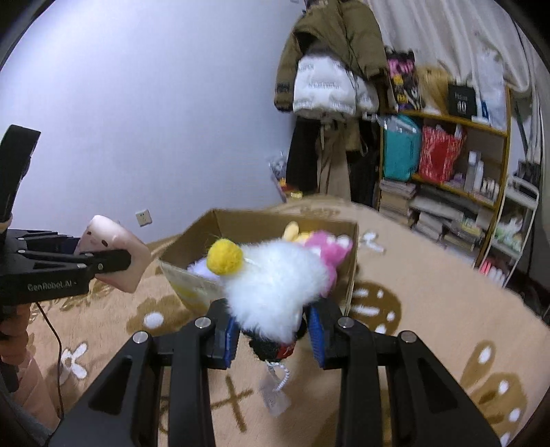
Is the fluffy white plush too wide to grasp if the fingers open to 20 mm?
Yes.

In this wrist-camera image, is the paper tag farther from the camera than the cardboard box at (243, 227) or closer to it?
closer

For reaching the cardboard box at (243, 227), does the paper tag go up or down in the picture?
up

Depth relative to the camera, the fluffy white plush vs the cardboard box at (243, 227): closer or farther?
closer

If the robot picked up the fluffy white plush and carried it over to the paper tag, would it move up or down in the image?
down

